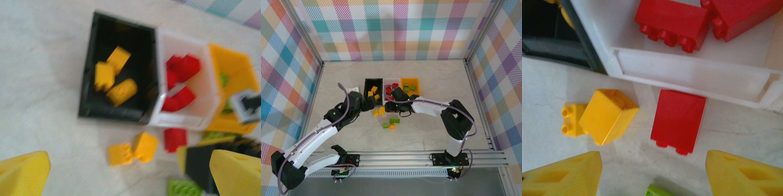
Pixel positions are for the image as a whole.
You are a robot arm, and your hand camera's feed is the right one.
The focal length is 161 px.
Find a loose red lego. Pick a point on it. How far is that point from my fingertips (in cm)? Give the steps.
Where the fingertips would meet: at (653, 159), depth ≈ 9.3 cm
Loose red lego: at (679, 120), depth ≈ 11.0 cm
Forward = object depth − fingertip depth = 11.0 − 9.3 = 1.7 cm
Right of the fingertips ≈ 1.8 cm
Down from the fingertips ≈ -2.0 cm
Straight-line distance = √(forward² + right² + down²) = √(1.7² + 1.8² + (-2.0)²) = 3.2 cm
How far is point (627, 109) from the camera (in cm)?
13.5
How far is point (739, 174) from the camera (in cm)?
6.4
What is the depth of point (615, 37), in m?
0.110
